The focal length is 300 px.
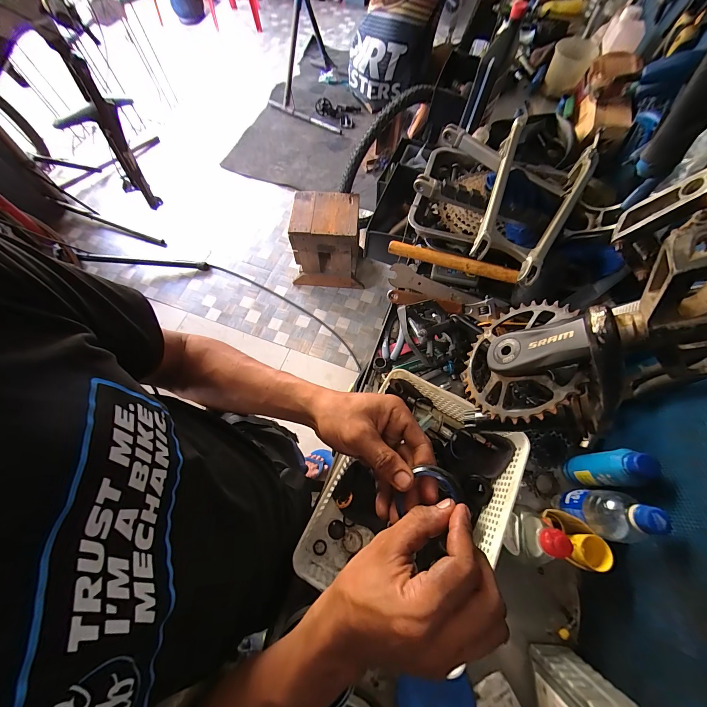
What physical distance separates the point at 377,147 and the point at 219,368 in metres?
1.99

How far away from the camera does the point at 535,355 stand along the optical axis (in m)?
0.29

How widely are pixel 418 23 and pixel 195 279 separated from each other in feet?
5.38

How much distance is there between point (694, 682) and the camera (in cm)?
30.6

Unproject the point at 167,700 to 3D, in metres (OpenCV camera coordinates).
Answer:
(-0.200, 0.372, 0.323)

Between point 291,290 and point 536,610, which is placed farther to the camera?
point 291,290

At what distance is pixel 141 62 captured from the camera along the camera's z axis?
1851mm

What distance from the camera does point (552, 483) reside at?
517 millimetres

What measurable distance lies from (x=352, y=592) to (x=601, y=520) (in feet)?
1.28

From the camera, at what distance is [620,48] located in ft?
2.56

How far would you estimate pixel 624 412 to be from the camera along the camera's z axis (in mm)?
489

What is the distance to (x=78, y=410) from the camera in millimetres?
186

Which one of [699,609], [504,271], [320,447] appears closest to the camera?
[699,609]

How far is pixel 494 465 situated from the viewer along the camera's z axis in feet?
1.68

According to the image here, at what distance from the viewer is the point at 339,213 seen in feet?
4.36

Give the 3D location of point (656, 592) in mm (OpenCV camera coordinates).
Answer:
(364, 287, 361)

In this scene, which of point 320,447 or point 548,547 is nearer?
point 548,547

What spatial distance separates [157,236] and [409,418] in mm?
2230

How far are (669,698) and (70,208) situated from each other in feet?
8.77

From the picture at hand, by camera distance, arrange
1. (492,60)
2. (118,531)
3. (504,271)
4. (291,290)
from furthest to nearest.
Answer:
(291,290), (492,60), (504,271), (118,531)

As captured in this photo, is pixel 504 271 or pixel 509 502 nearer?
pixel 509 502

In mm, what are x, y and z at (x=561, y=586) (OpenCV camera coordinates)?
(317, 354, 457)

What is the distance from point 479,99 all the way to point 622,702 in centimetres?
107.1
